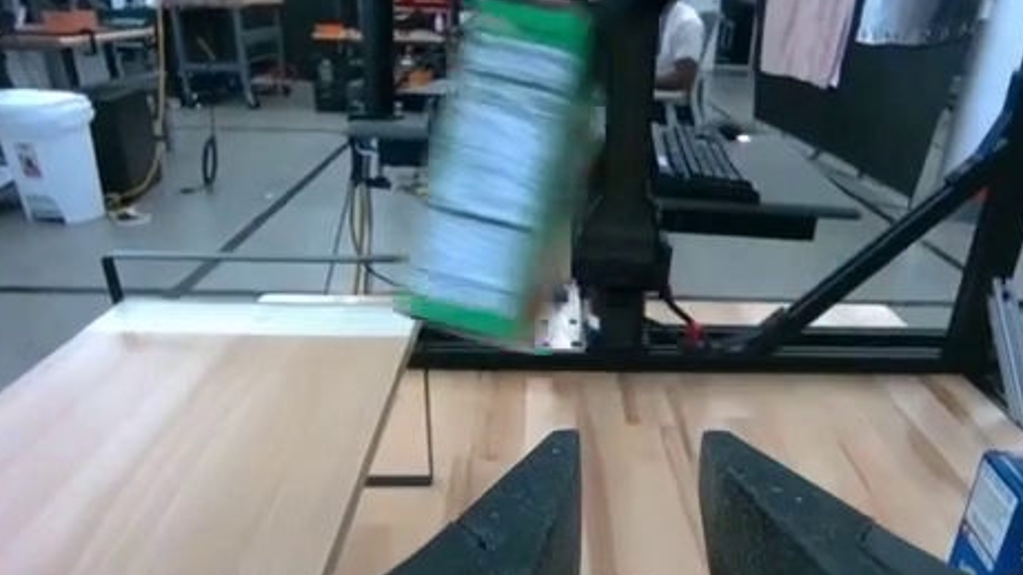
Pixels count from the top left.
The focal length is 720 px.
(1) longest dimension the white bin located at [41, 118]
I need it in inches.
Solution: about 23.4 inches
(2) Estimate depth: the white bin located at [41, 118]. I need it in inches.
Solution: about 128.9 inches
